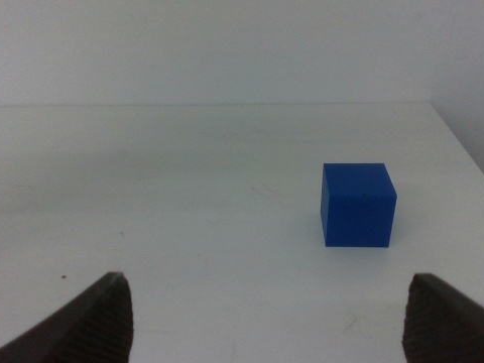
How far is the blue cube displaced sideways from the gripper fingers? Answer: 7.9 centimetres to the right.
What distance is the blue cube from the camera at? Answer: Roughly 35.1 centimetres.
